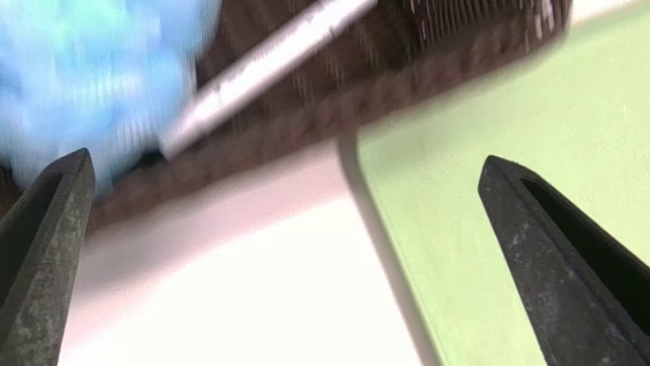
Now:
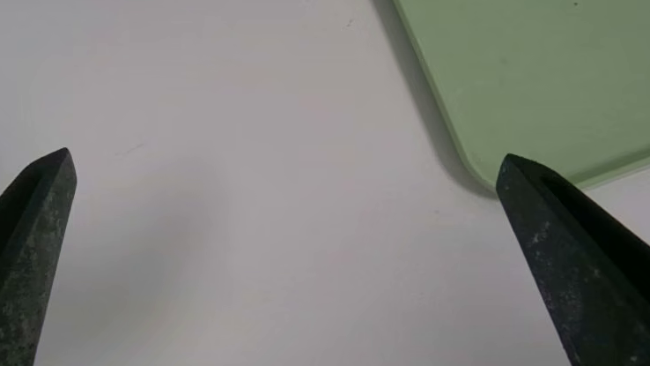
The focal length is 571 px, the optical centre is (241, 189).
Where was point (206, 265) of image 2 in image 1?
out of view
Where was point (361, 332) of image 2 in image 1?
out of view
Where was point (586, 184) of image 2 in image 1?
out of view
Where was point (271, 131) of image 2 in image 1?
out of view
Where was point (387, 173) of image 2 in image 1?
out of view
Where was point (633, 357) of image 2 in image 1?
on the gripper
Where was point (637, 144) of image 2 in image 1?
out of view
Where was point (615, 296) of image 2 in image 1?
on the gripper
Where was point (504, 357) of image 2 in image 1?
out of view
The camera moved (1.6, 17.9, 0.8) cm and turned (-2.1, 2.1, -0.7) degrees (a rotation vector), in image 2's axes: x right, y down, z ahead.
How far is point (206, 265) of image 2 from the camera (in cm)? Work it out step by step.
Same point in image 1: out of view, so can't triangulate
Estimated depth ≈ 27.6 cm
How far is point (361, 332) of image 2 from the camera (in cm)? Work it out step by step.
Same point in image 1: out of view, so can't triangulate
Estimated depth ≈ 26.7 cm
